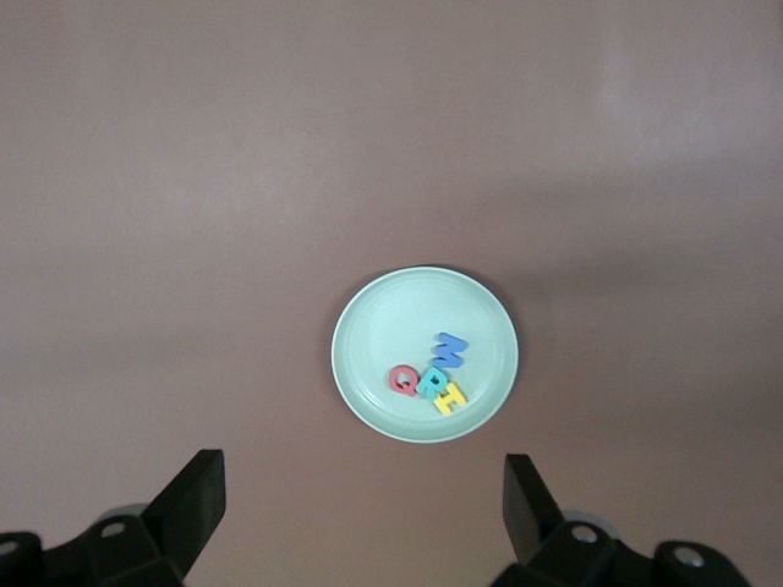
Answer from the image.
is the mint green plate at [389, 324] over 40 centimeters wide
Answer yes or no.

no

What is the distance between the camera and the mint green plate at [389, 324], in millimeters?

approximately 526 millimeters

